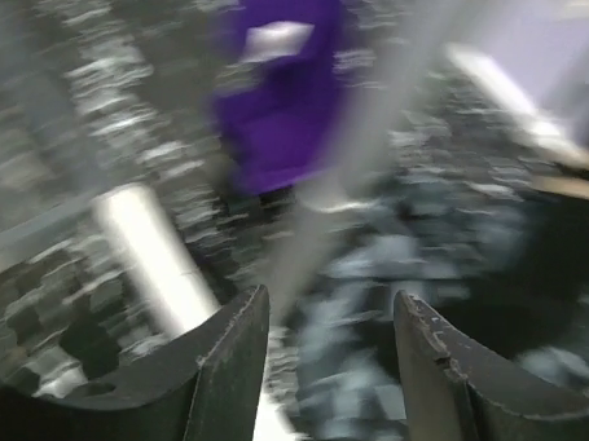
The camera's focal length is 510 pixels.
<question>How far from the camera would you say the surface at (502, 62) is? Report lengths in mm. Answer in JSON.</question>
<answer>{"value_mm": 829}</answer>
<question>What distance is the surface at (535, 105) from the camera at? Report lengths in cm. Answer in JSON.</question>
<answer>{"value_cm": 79.9}</answer>
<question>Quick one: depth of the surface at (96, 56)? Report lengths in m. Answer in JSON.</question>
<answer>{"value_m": 0.580}</answer>
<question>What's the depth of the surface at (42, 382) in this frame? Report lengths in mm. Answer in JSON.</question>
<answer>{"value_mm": 383}</answer>
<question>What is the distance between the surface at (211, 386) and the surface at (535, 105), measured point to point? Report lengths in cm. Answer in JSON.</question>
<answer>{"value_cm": 84.7}</answer>
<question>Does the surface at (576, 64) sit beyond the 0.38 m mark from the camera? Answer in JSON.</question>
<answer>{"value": true}</answer>
